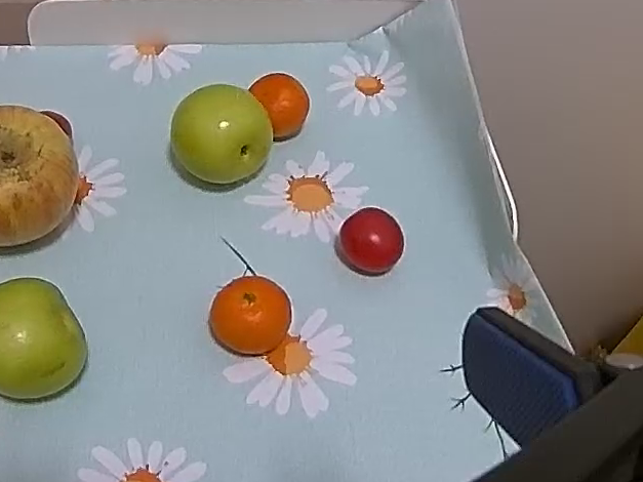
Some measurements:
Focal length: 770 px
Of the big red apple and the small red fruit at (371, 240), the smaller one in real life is the small red fruit.
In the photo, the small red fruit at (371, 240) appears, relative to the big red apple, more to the right.
